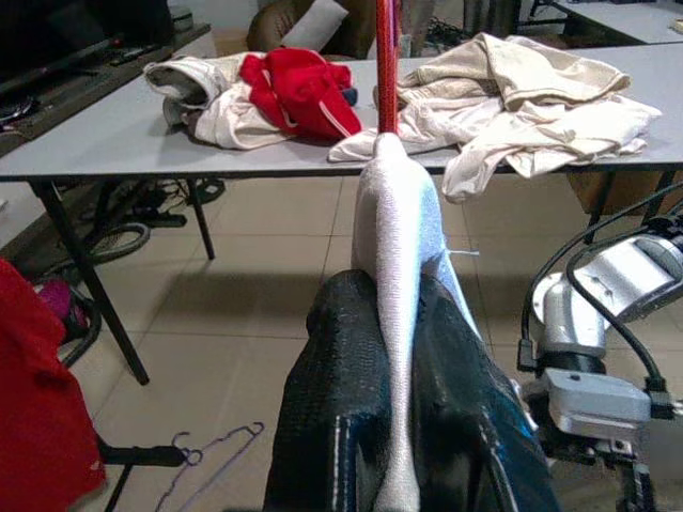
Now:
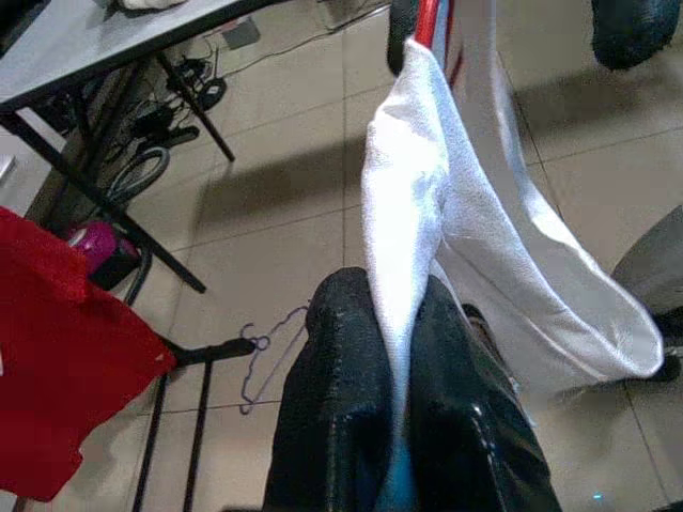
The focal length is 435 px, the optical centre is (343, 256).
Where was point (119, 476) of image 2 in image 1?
out of view
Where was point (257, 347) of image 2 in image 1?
[186, 461]
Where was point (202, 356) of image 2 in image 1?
[124, 457]
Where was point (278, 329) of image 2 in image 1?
[214, 446]
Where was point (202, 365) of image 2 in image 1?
[120, 467]
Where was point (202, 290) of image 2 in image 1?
[144, 381]
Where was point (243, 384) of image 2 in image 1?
[160, 500]
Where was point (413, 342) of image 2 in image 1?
on the gripper
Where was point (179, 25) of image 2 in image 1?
[239, 169]
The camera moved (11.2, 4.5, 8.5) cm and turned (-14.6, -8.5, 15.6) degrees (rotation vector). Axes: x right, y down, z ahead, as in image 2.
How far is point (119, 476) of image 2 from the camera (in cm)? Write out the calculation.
Match in image 1: out of view, so can't triangulate
Depth by eye ≈ 106.4 cm
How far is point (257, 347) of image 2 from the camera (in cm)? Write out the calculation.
Match in image 1: (186, 461)
Lens distortion: small
Corrected for the turn = (186, 461) rotated by (14.6, 8.5, -15.6) degrees = (304, 356)
Disparity in x = 304 - 257 = 47 px
Pixels from centre = 304 - 343 = -39 px
Depth = (focal length · move right - pixels from centre · move ahead) / disparity = (435 · 11.2 - (-39) · 8.5) / 47 = (4872 - (-331.5)) / 47 = 5203.5 / 47 = 110.7 cm
